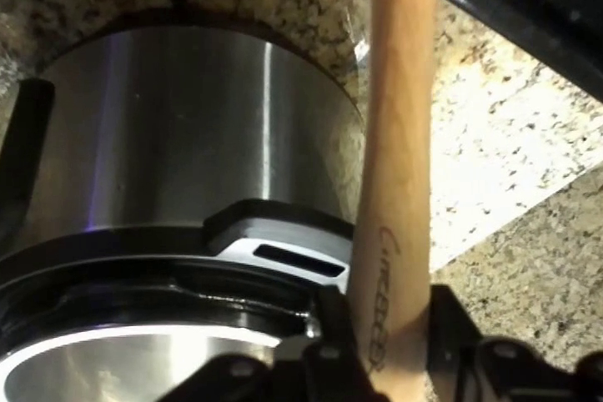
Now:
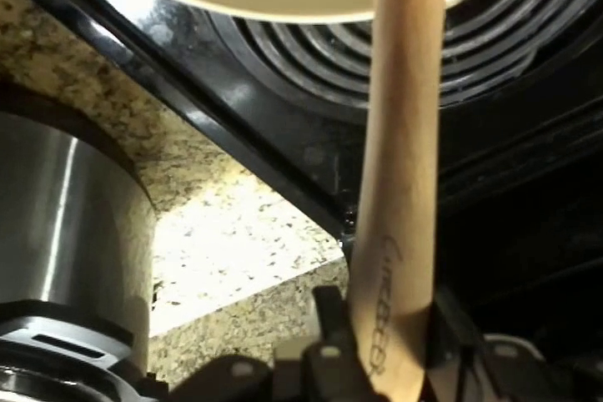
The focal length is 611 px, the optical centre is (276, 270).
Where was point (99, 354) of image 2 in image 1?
[338, 268]
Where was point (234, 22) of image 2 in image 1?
out of view
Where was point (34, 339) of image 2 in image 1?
[257, 254]
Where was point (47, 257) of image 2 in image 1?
[256, 166]
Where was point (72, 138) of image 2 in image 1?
[259, 41]
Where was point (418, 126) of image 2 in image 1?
moved
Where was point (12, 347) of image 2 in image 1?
[234, 275]
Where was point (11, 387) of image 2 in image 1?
[243, 325]
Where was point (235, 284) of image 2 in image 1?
[468, 224]
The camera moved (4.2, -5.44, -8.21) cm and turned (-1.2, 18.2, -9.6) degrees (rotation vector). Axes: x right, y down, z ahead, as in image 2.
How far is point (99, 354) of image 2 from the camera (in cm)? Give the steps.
Match in image 1: (338, 268)
Lens distortion: small
Corrected for the turn = (338, 268) rotated by (1.2, -18.2, 9.6) degrees = (143, 249)
Parallax in y = 249 - 354 = -105 px
Pixels from centre = 249 - 270 = -21 px
Depth = (focal length * move down - pixels from centre * move ahead) / parallax = (611 * (-5.44) - (-21) * (-8.21)) / (-105) = (-3323.84 - 172.41) / (-105) = -3496.25 / (-105) = 33.3 cm
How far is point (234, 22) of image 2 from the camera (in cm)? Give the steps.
Match in image 1: out of view, so can't triangulate
Estimated depth ≈ 31.3 cm
